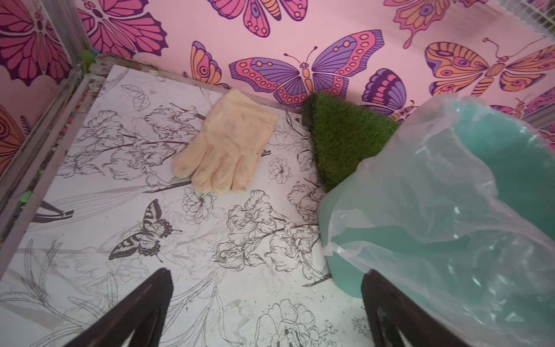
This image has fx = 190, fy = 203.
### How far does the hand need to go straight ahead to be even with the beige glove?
0.297 m.

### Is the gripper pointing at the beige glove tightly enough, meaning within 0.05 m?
No.

